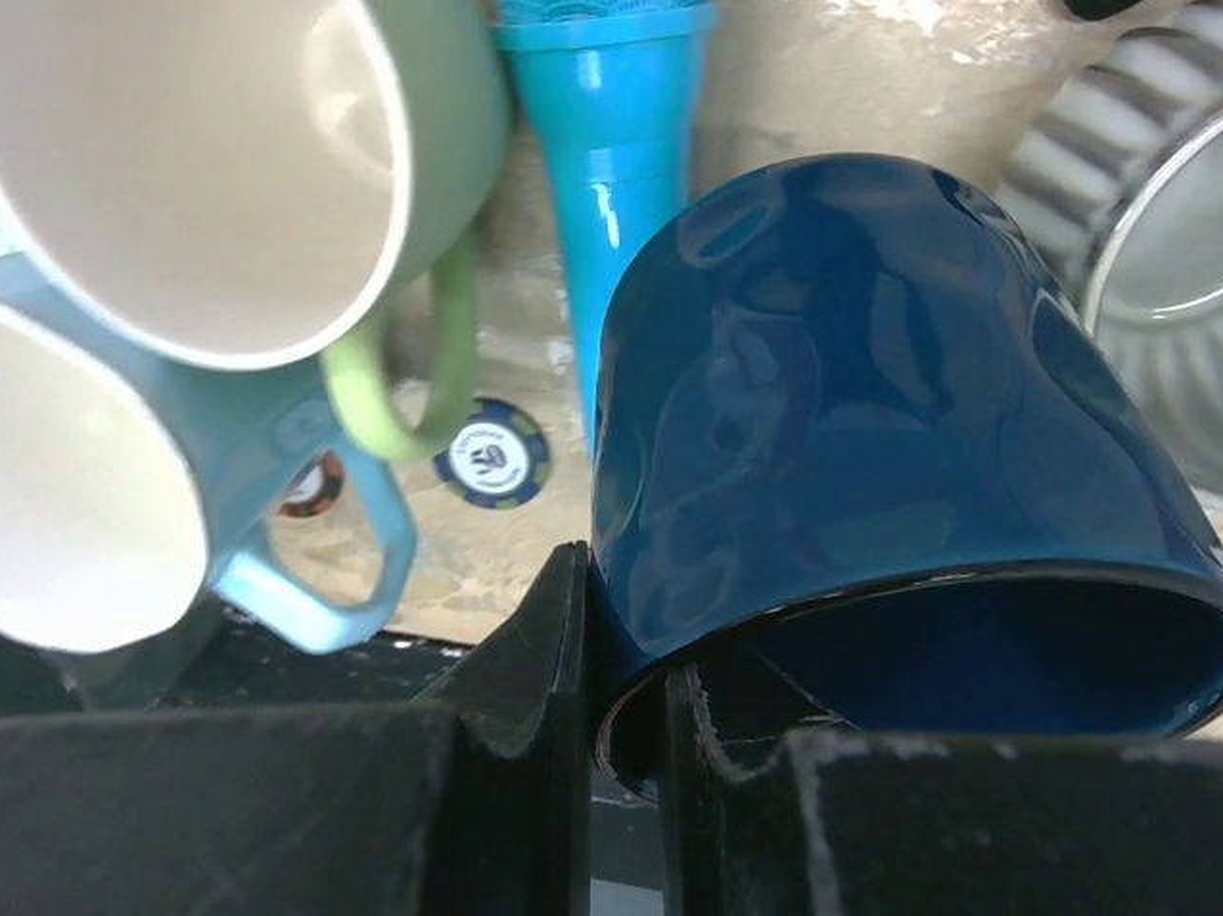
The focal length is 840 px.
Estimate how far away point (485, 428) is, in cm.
26.6
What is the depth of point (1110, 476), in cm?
9.5
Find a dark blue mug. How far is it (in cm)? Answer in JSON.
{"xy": [898, 514], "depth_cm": 9.0}
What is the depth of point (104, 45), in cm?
15.1
